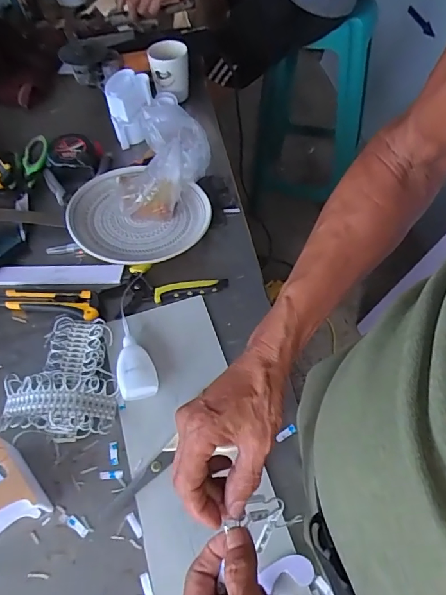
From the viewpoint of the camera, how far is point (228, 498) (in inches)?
13.35

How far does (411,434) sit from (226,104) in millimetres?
1219

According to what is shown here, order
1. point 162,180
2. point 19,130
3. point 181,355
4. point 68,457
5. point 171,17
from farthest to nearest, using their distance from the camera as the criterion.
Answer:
point 171,17
point 19,130
point 162,180
point 181,355
point 68,457

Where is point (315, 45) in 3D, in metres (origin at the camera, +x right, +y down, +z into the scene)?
(0.246, -0.668, 1.176)

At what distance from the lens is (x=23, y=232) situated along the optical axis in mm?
687

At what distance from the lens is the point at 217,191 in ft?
2.334

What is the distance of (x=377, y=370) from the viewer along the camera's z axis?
0.295m

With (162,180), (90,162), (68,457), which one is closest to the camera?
(68,457)

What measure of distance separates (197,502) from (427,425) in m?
0.175

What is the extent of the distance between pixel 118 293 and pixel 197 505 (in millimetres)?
351

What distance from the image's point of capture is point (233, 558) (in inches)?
12.38

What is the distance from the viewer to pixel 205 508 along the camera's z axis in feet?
1.085

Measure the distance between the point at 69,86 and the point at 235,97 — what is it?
1.751ft

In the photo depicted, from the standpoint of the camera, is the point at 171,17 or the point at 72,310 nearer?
the point at 72,310

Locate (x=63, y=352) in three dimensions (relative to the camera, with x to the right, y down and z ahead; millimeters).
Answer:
(-196, 68, 543)

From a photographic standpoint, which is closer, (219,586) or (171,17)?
(219,586)

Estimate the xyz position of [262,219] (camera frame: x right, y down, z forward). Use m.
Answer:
(0.136, -0.268, 1.517)

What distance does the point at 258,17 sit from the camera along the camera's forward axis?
1.024 m

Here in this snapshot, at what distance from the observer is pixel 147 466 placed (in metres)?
0.473

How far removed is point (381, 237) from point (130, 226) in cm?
38.9

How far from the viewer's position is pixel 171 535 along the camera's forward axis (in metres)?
0.439

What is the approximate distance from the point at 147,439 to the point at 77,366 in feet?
0.401
